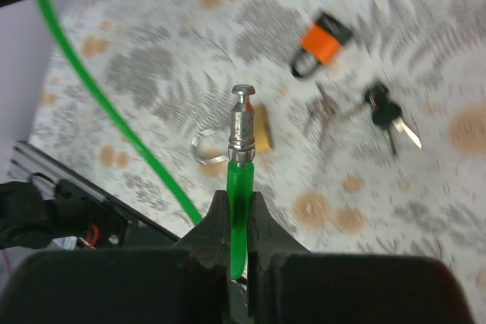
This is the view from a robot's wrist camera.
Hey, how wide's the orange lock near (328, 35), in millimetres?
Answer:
My estimate is 42 mm.
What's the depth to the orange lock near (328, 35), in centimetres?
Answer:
31.4 cm from the camera.
